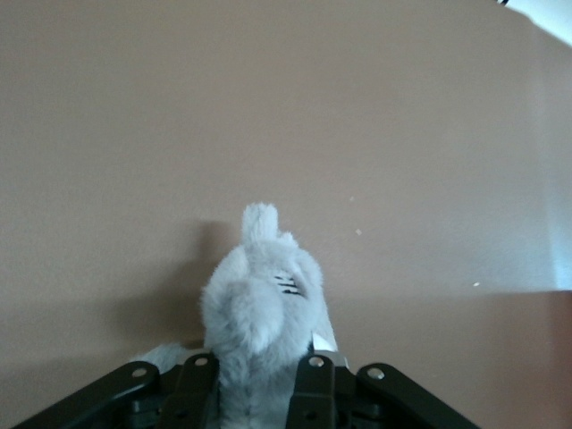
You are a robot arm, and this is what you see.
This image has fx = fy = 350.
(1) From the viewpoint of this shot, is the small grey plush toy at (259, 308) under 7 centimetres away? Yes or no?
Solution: no
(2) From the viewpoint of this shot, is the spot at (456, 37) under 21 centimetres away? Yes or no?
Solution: no
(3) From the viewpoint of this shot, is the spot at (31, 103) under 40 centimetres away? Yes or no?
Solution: yes
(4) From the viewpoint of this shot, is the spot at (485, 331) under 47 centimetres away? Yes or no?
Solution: yes
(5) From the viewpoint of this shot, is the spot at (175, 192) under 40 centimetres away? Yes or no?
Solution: yes
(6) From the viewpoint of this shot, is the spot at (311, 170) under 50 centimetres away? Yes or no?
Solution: yes
